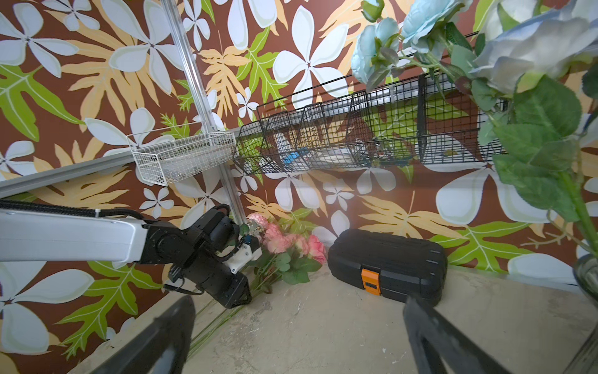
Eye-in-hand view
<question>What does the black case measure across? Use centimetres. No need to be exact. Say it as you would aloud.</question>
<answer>fourteen centimetres</answer>
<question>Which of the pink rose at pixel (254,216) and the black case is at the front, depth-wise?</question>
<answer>the black case</answer>
